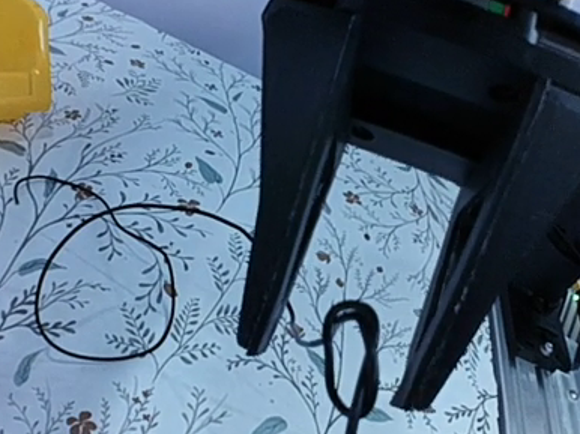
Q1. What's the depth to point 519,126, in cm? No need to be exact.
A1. Measured from the camera, point 519,126 is 10 cm away.

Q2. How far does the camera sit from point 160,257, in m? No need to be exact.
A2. Point 160,257 has a depth from the camera of 0.31 m.

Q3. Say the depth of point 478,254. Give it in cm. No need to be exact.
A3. Point 478,254 sits 10 cm from the camera.

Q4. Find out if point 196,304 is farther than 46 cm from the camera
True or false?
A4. false

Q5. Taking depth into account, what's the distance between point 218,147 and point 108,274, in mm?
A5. Taking depth into account, point 218,147 and point 108,274 are 179 mm apart.

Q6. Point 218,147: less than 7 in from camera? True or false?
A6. false

